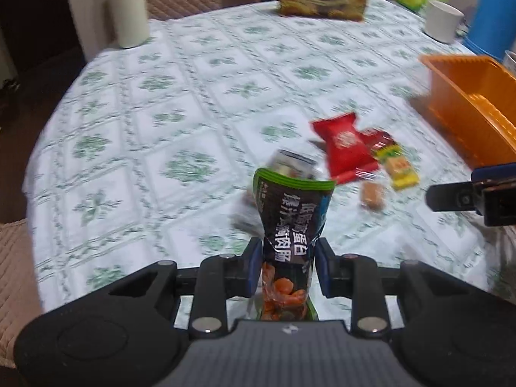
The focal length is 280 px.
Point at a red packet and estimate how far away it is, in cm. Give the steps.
Location: (348, 155)
Edge pixels: (334, 117), (356, 177)
Span in the image = sqrt((356 - 334)**2 + (177 - 117)**2) = 64 px
Real span ~ 6.2 cm
Distance from the camera = focal length * real span / span in the image = 280 * 6.2 / 64 = 27.1 cm
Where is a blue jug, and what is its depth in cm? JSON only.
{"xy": [493, 6], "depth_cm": 42.0}
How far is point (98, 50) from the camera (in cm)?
104.1
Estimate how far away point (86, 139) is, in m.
0.275
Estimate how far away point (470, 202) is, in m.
0.152
